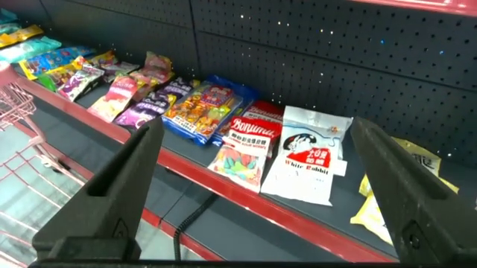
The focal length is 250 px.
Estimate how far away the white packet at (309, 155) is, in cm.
52.5
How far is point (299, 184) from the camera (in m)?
0.506
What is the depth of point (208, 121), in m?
0.625
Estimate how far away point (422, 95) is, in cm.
51.3
